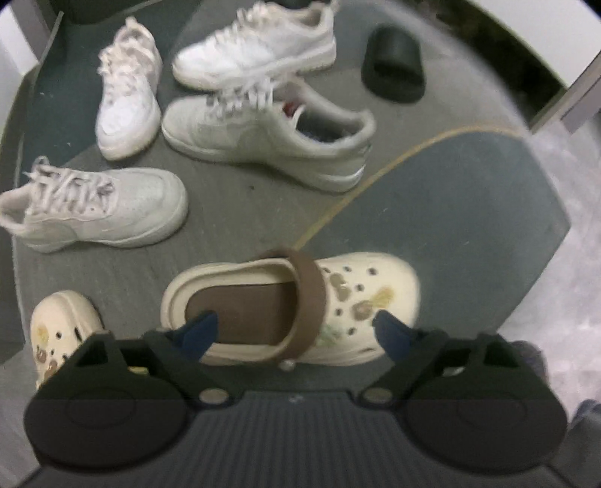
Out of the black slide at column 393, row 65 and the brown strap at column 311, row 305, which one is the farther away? the black slide
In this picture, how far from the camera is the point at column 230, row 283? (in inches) approx. 10.0 inches
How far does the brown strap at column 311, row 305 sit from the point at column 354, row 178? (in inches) approx. 7.0 inches
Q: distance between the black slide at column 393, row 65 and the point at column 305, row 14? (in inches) approx. 6.9 inches
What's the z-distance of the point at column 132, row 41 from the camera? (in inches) approx. 11.0 inches
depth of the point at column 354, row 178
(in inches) approx. 12.4 inches
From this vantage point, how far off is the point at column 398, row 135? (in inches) approx. 15.2 inches
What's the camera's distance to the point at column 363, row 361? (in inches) approx. 9.9 inches
